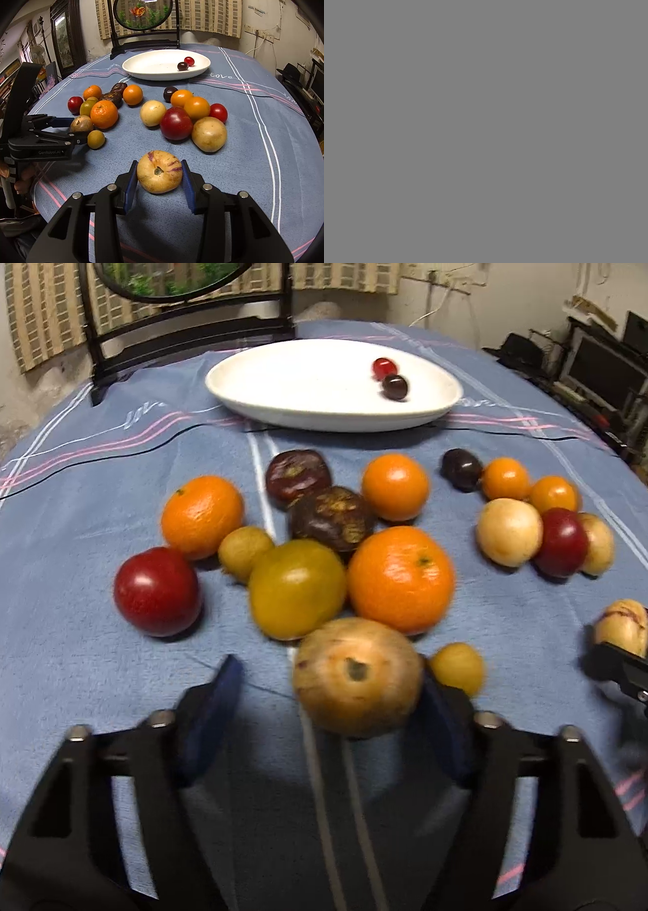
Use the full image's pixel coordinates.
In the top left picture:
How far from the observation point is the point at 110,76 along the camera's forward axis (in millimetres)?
335

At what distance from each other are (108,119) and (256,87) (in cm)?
34.8

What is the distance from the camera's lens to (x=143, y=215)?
4.01 inches

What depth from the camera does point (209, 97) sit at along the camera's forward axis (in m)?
0.224

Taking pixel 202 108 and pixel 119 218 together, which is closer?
pixel 119 218

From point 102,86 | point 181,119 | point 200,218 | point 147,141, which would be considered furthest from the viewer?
point 102,86

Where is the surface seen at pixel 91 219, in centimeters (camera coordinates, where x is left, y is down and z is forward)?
(6.9, 8.8, 8.8)

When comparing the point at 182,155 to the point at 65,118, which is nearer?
the point at 182,155

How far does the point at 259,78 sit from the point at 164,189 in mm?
427

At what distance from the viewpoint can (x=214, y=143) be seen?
0.131 m

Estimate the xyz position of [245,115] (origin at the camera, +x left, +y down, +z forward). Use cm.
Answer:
(-15.3, -3.0, 18.4)

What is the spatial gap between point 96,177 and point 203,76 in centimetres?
31.9

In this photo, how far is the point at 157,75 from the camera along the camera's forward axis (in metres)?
0.243

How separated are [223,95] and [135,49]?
0.599 metres

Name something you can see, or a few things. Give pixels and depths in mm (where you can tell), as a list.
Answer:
- white plate (154, 71)
- striped yellow fruit (160, 172): 98 mm
- blue cloth (253, 162): 127 mm

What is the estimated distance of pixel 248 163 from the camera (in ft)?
0.417

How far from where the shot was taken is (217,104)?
0.169m

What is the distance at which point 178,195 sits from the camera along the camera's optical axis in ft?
0.375
